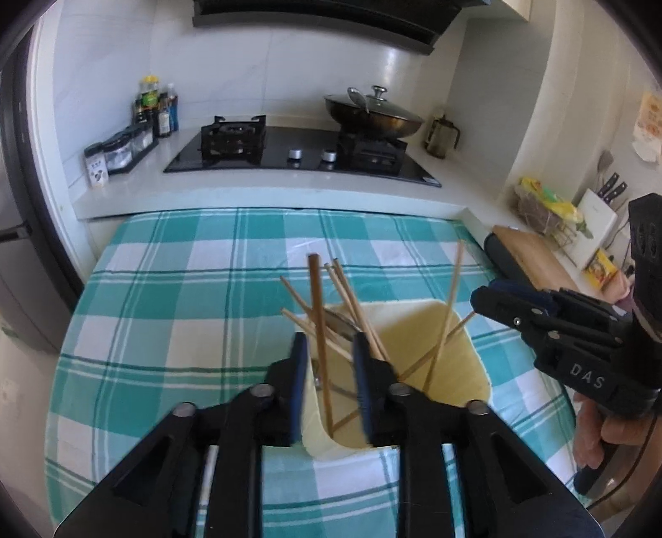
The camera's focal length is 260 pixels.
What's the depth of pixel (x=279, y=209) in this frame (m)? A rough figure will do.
0.54 meters
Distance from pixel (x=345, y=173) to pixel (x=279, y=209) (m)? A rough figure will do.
0.20 meters
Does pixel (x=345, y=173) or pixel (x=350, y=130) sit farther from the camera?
Pixel (x=350, y=130)
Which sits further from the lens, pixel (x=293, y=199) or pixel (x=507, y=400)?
Pixel (x=293, y=199)
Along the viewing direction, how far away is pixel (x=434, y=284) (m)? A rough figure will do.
0.46 meters
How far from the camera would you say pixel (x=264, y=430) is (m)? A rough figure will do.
0.07 meters
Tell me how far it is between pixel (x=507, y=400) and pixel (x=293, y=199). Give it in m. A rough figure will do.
0.56 meters
